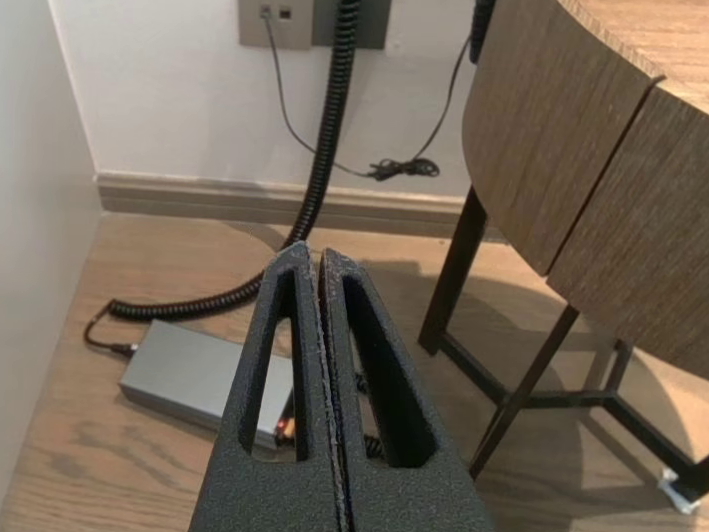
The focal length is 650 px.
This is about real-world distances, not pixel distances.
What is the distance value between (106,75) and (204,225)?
264mm

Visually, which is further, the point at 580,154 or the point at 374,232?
the point at 374,232

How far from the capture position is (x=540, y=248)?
42.0 centimetres

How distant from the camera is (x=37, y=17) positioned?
2.235 feet

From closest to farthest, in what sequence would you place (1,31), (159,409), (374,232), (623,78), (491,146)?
(623,78) < (491,146) < (1,31) < (159,409) < (374,232)

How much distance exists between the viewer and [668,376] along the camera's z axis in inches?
34.74

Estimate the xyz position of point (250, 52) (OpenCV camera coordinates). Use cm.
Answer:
(-12.4, -25.0, 76.3)

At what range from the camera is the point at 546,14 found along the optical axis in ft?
1.193

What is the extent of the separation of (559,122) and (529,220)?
0.067 metres

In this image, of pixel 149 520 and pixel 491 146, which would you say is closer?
pixel 491 146

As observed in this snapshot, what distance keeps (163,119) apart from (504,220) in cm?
55.5

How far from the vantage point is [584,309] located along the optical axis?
0.413m

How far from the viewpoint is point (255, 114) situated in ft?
2.734

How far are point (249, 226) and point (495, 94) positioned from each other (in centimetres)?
59.6

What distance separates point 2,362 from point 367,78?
0.528 meters

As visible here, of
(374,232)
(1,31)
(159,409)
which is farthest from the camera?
(374,232)

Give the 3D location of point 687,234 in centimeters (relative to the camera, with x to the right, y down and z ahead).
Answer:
(16.0, -1.5, 34.2)

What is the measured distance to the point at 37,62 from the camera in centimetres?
68.9

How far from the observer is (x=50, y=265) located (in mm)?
762

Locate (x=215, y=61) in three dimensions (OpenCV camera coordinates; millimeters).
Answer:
(-168, -244, 772)

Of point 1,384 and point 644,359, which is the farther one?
point 644,359

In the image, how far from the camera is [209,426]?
0.748 metres

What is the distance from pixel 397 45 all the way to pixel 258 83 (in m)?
0.172
